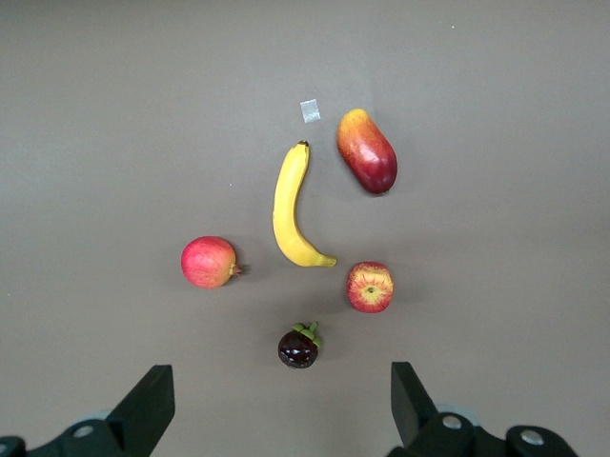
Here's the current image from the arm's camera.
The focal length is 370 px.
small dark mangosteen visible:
Yes.
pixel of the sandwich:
Can't see any sandwich.
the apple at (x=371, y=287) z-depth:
51.3 cm.
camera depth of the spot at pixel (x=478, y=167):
53.8 cm.
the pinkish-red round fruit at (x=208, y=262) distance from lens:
51.7 cm.
